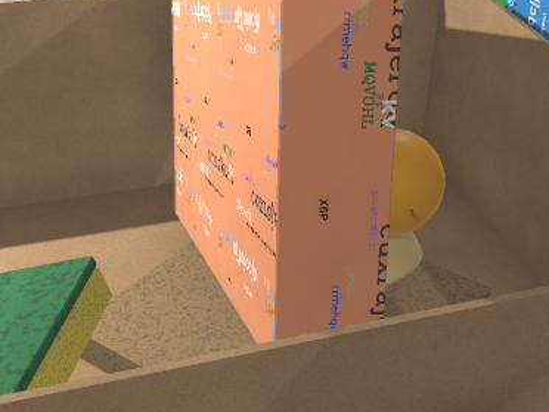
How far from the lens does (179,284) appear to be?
2.024 ft

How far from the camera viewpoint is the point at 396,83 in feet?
1.326

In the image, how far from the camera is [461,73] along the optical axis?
2.422 feet

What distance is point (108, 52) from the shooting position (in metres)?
0.695

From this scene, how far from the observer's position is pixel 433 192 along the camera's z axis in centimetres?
52.5

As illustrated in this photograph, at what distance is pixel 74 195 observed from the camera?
751mm

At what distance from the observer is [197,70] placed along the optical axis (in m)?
0.596

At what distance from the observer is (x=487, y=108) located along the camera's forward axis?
70.4 cm

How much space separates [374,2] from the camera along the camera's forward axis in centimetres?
39.4
